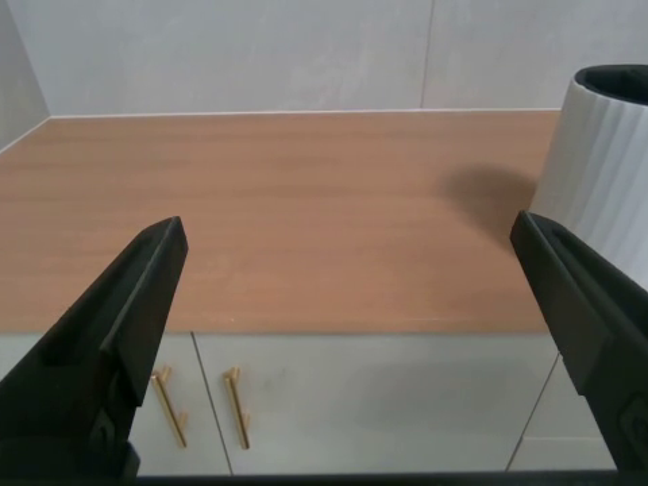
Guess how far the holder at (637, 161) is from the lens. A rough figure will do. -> 0.33 metres.
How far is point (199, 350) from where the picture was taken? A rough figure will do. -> 0.43 metres.
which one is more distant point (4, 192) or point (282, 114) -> Point (282, 114).
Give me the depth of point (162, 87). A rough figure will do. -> 0.83 metres.
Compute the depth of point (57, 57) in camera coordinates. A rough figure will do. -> 0.79 metres.
